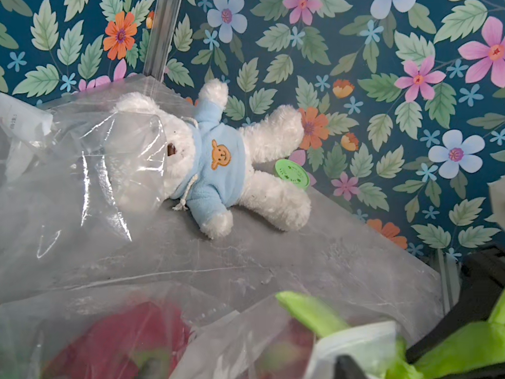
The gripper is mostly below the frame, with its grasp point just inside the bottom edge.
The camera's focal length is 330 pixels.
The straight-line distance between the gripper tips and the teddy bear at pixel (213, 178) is 36.8 centimeters.
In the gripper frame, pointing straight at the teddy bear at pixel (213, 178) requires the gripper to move down.
